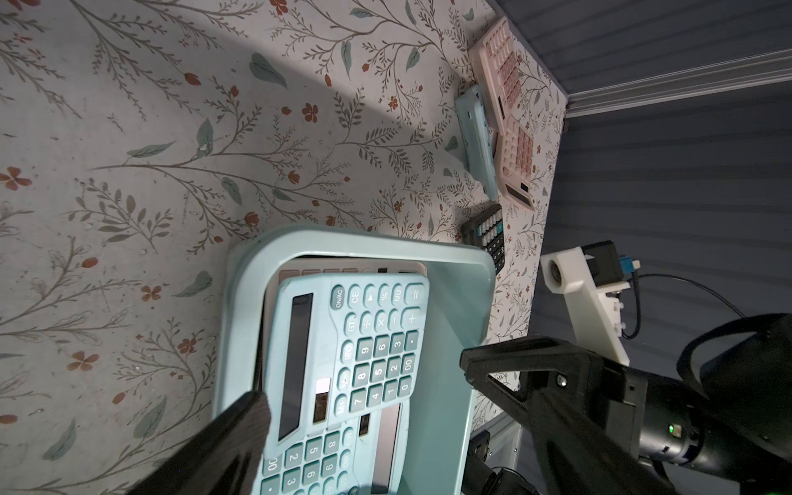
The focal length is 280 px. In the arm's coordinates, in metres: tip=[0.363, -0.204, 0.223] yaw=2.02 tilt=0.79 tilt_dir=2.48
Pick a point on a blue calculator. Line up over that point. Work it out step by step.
Blue calculator: at (347, 320)
Going straight down, the gripper lands at: (283, 315)
Offset right in the picture ≈ 0.052 m
Offset up in the picture ≈ -0.021 m
Picture right, in the arm's axes = (cos(yaw), sin(yaw)) = (cos(2.02), sin(2.02)) = (-0.434, 0.901)
Picture up, in the arm's axes = (-sin(yaw), cos(yaw)) = (-0.901, -0.434)
Move = offset right × picture right + offset up × picture up = 0.052 × (-0.434, 0.901) + (-0.021) × (-0.901, -0.434) = (-0.004, 0.056) m
Goal = tip + move = (0.363, -0.204) + (-0.004, 0.056) = (0.359, -0.148) m
Distance to move = √((-0.004)² + 0.056²) = 0.056 m
Lined up to begin with (within 0.02 m)? 0.056 ≥ 0.02, so no
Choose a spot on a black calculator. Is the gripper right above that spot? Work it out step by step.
Black calculator: at (482, 231)
Going straight down, the gripper lands at: (283, 315)
Offset right in the picture ≈ 0.347 m
Offset up in the picture ≈ 0.022 m
Picture right, in the arm's axes = (cos(yaw), sin(yaw)) = (cos(2.02), sin(2.02)) = (-0.434, 0.901)
Picture up, in the arm's axes = (-sin(yaw), cos(yaw)) = (-0.901, -0.434)
Move = offset right × picture right + offset up × picture up = 0.347 × (-0.434, 0.901) + 0.022 × (-0.901, -0.434) = (-0.170, 0.303) m
Goal = tip + move = (0.363, -0.204) + (-0.170, 0.303) = (0.193, 0.099) m
Distance to move = √((-0.170)² + 0.303²) = 0.347 m
Lined up (within 0.02 m)? 0.347 ≥ 0.02, so no
